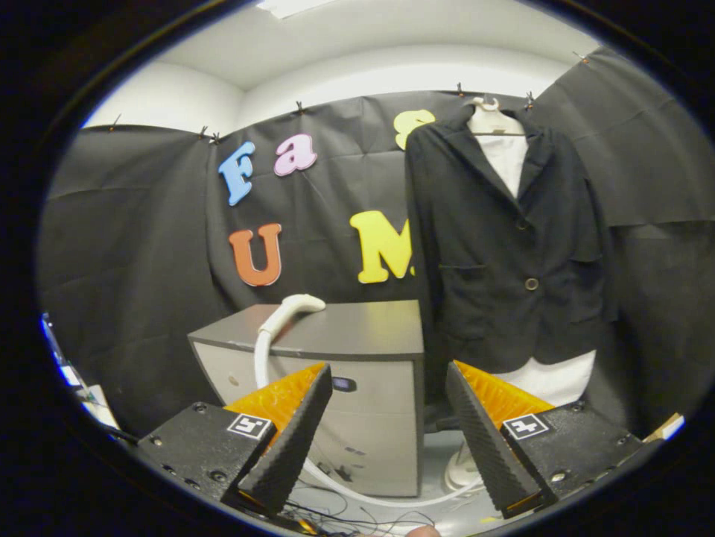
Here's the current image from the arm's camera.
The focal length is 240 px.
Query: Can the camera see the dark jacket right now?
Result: Yes
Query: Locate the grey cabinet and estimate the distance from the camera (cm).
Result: 351,335, 43.7 cm
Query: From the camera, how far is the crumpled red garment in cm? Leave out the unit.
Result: No crumpled red garment visible
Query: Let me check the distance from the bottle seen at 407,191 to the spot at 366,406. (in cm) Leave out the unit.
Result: No bottle visible
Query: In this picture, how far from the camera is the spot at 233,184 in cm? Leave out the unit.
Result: 99.6
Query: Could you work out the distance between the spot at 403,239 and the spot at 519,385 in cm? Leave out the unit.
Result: 70.0
